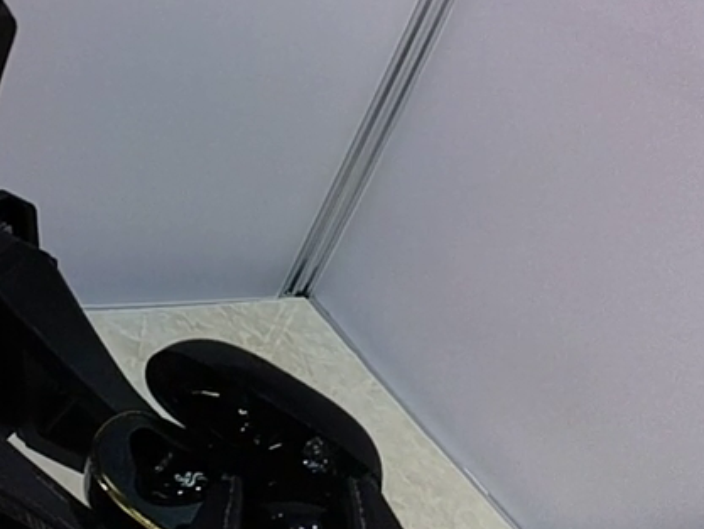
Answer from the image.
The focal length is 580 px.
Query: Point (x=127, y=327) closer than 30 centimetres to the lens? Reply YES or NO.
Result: NO
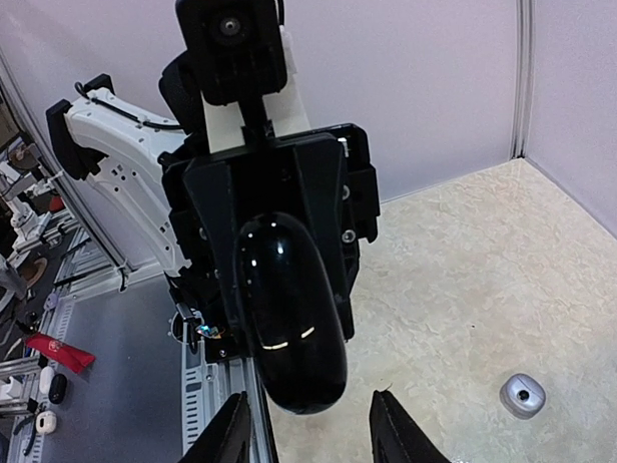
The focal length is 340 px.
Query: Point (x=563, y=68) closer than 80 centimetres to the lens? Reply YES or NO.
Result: YES
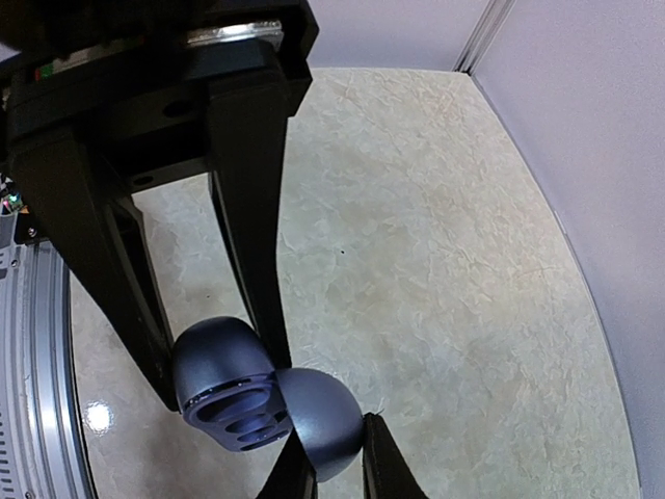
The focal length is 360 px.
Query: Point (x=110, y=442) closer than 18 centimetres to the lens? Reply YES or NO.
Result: NO
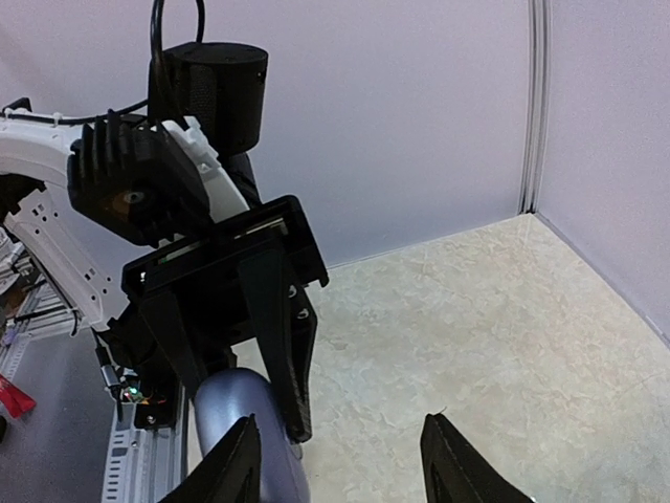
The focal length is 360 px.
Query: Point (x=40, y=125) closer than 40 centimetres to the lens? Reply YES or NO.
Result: YES
